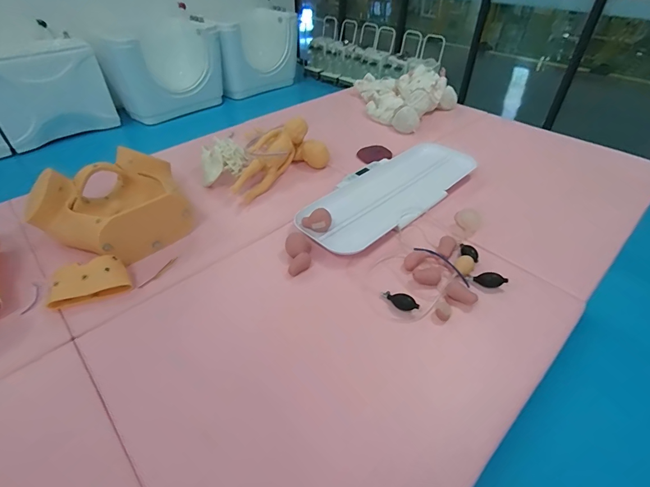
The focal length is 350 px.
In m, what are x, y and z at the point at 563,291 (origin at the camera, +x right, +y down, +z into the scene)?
(0.620, 0.125, 0.918)

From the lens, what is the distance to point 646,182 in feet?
4.399

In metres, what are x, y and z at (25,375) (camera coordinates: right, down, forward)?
(-0.651, 0.286, 0.768)

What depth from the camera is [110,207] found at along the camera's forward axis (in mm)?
1178

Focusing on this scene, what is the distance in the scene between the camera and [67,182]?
104.2 cm

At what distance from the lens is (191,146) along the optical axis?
5.022 ft

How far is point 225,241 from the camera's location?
1.073m

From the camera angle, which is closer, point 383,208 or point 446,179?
point 383,208

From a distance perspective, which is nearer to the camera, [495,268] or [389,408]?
[389,408]

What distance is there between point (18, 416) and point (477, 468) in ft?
2.976

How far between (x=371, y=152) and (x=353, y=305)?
2.602ft

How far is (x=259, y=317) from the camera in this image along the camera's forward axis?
0.935m

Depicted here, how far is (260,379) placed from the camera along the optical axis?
0.867 meters

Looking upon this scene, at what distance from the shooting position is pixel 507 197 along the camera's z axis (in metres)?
1.260

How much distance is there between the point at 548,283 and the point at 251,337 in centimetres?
79.6

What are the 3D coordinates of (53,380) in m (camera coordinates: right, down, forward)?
(-0.594, 0.299, 0.774)

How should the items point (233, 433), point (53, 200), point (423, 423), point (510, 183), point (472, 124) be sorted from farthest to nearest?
1. point (472, 124)
2. point (510, 183)
3. point (53, 200)
4. point (233, 433)
5. point (423, 423)

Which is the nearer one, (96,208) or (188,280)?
(188,280)

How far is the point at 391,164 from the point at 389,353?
2.492 feet

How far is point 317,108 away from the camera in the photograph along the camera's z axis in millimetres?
1730

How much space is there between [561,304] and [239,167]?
3.551 ft

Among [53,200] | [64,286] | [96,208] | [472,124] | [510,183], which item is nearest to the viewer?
[64,286]

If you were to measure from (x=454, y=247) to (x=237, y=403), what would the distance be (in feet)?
2.345
